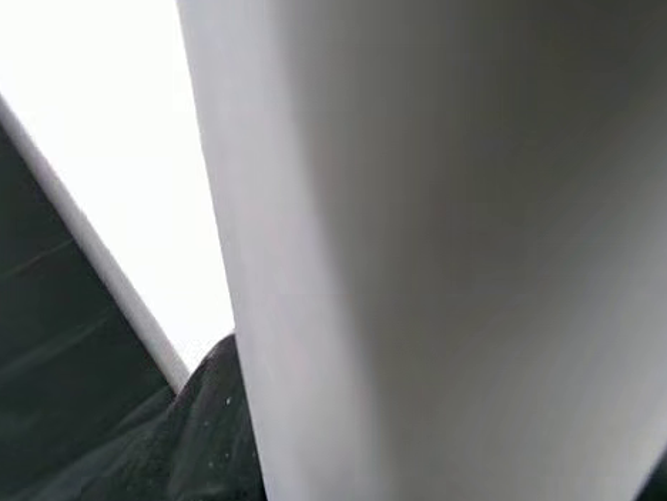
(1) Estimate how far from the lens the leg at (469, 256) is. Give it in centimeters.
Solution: Close to 4.6 cm.
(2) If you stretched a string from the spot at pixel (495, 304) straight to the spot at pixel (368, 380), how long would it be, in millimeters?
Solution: The distance is about 15 mm.
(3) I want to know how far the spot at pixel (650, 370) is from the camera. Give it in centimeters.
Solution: Depth: 5.4 cm.
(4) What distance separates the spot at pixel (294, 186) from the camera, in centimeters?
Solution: Around 5.2 cm.
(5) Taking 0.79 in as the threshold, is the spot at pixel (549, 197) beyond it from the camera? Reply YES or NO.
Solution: YES
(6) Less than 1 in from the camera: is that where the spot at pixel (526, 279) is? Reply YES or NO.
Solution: NO
